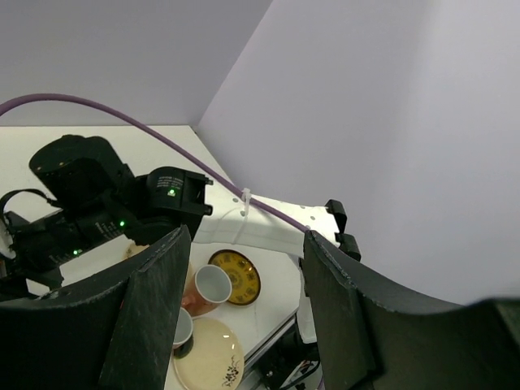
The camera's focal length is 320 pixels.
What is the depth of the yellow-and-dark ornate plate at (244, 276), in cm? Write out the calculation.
Actual size ≈ 14.8 cm
Opposite edges: (224, 250), (250, 302)
Size in the image = √((250 − 224)² + (302 − 250)²) = 58 px
Distance from the camera = focal length × actual size ÷ size in the image = 320 × 14.8 ÷ 58 = 81.7 cm
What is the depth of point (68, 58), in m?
0.664
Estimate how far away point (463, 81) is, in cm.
68.4
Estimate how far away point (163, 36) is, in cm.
76.8
